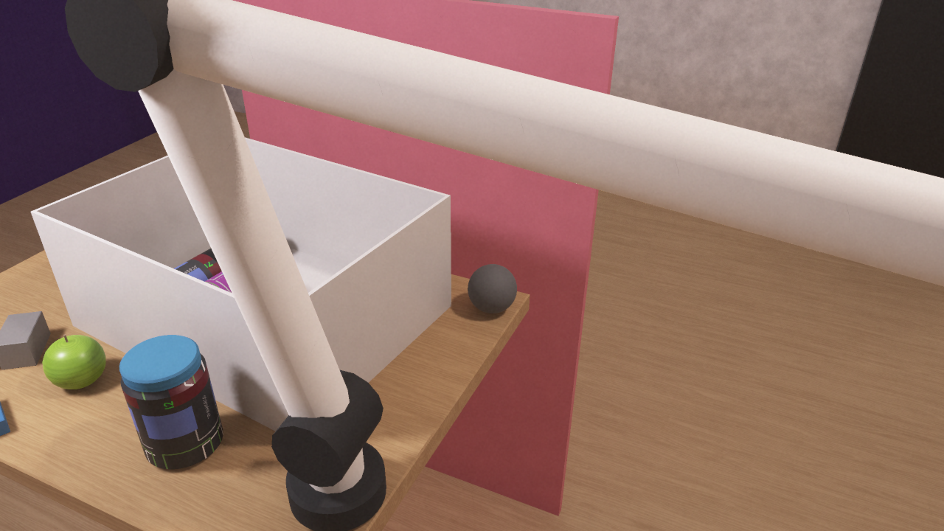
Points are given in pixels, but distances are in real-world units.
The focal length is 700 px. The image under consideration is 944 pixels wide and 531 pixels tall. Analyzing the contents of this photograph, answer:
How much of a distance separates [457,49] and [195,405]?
0.738 metres

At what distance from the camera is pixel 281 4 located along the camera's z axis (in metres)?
1.273

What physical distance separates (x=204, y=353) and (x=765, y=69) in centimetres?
261.3

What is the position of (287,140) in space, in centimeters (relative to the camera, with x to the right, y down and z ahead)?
(-37.6, -25.5, 142.7)

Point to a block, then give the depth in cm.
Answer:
(23, 340), 83.5 cm

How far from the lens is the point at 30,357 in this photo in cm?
84.4

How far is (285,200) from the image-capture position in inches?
41.02

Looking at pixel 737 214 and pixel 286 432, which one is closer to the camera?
pixel 737 214

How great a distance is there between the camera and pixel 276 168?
101.8 centimetres

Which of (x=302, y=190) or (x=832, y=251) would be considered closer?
(x=832, y=251)

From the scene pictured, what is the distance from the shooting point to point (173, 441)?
2.267 ft

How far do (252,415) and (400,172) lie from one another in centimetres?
67.6

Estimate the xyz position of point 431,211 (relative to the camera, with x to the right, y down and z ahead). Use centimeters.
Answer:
(-4.9, -6.6, 84.6)

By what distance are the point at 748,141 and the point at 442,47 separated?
0.879 m

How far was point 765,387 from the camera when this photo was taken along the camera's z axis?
2027 mm

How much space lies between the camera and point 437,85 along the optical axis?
1.345 ft

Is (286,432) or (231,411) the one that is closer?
(286,432)

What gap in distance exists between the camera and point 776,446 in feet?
6.018
